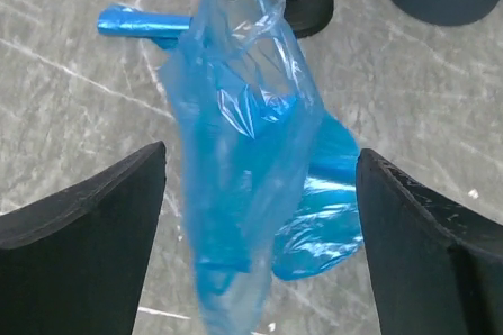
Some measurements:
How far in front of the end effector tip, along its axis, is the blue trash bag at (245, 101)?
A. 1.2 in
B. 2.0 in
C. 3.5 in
B
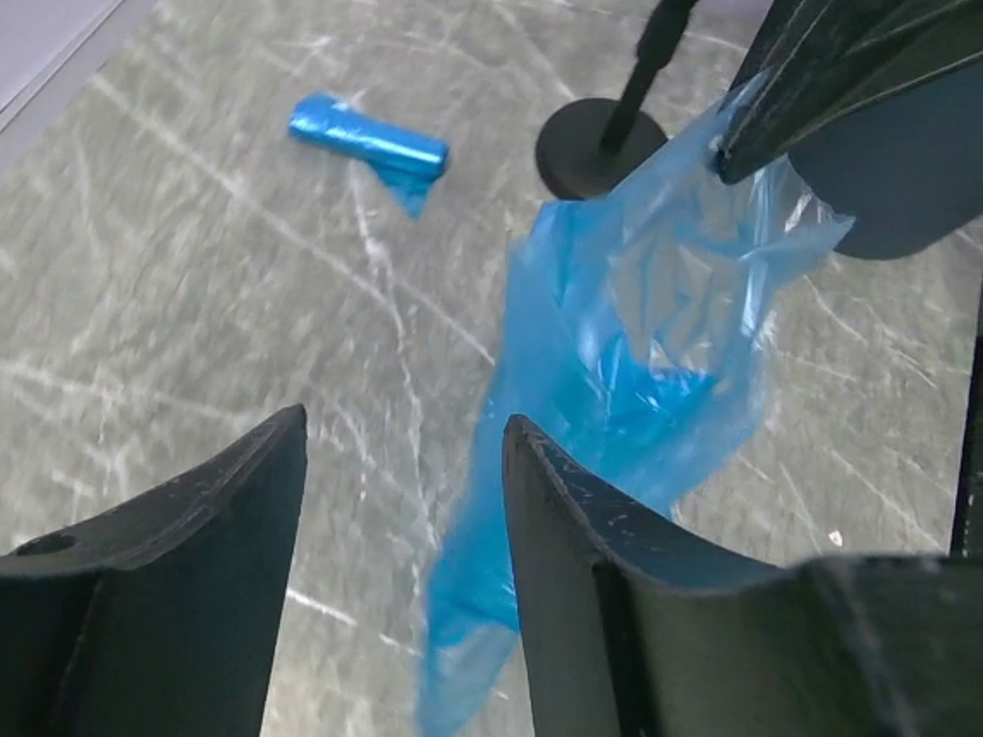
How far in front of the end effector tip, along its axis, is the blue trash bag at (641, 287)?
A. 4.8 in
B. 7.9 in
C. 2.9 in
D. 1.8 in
D
